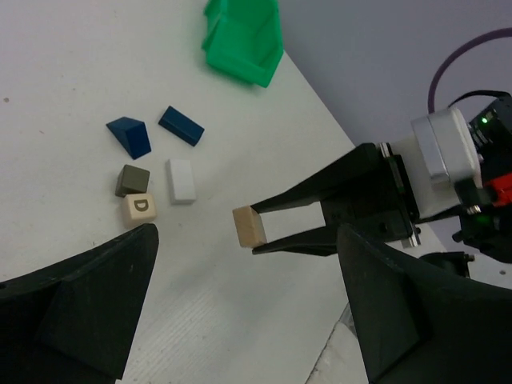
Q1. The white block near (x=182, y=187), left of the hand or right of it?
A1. left

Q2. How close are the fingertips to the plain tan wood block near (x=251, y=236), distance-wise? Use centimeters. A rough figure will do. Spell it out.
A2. twelve centimetres

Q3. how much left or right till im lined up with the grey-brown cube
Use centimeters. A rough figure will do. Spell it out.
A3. left fourteen centimetres

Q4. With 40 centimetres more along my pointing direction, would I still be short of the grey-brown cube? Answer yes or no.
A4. no

